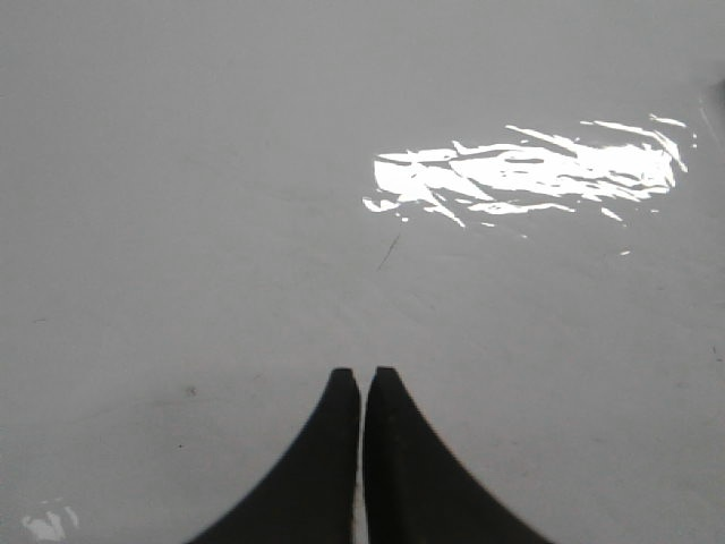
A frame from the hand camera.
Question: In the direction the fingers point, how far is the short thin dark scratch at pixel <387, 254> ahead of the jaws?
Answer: 10.0 cm

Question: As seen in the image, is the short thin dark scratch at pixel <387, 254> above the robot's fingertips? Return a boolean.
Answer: true

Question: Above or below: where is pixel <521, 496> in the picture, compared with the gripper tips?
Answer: below

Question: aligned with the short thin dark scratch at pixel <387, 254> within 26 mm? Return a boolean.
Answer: true

